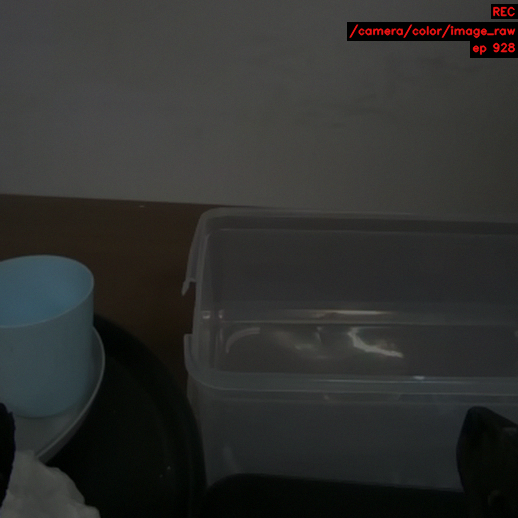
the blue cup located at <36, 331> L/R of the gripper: Left
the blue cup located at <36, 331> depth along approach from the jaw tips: 0.136 m
